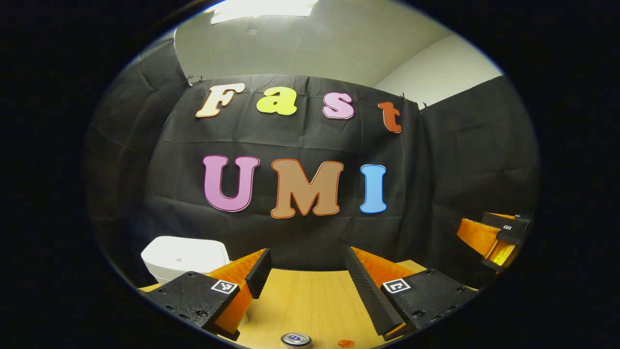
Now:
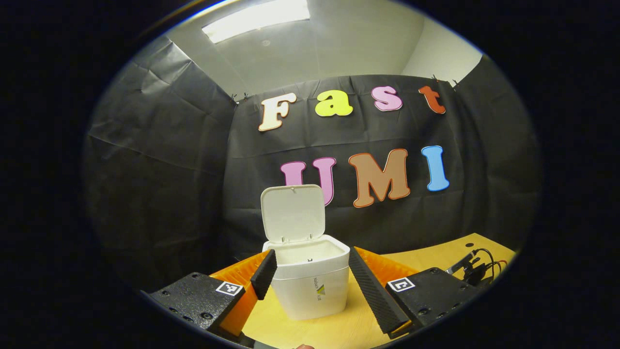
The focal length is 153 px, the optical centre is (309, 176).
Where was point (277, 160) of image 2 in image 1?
[202, 150]
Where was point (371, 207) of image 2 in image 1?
[291, 219]
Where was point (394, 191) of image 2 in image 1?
[320, 207]
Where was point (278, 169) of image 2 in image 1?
[201, 160]
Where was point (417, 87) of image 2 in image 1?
[379, 101]
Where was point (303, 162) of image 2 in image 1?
[226, 157]
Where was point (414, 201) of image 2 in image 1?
[343, 221]
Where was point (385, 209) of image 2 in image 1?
[309, 224]
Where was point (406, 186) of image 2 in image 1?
[335, 203]
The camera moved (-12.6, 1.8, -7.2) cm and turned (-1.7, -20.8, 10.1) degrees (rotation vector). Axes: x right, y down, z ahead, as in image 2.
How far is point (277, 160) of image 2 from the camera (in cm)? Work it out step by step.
In image 1: (202, 150)
Lens distortion: too large to triangulate
Estimated depth ≈ 87.2 cm
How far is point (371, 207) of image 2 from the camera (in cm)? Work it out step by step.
In image 1: (291, 219)
Lens distortion: too large to triangulate
Estimated depth ≈ 72.1 cm
